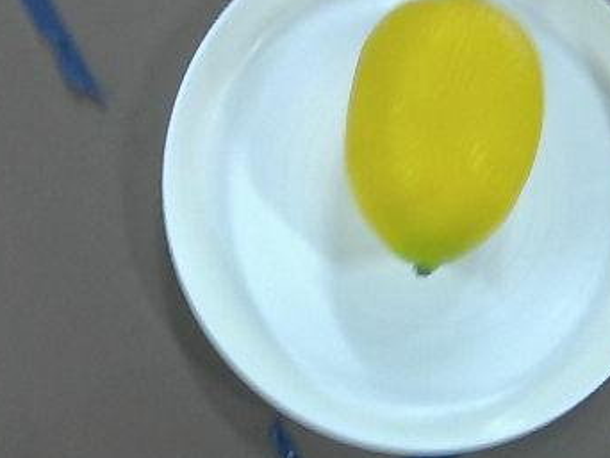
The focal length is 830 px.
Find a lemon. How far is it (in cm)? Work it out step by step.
Pixel: (448, 93)
Opposite edges: (346, 132), (539, 132)
Apparent span = 539 - 346 = 193 px
True span ~ 6.3 cm
Depth = focal length * true span / apparent span = 830 * 6.3 / 193 = 27.1 cm
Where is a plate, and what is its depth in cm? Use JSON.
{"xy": [459, 359], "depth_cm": 30.2}
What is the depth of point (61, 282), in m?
0.301
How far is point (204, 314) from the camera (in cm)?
29.5
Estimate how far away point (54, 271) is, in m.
0.301
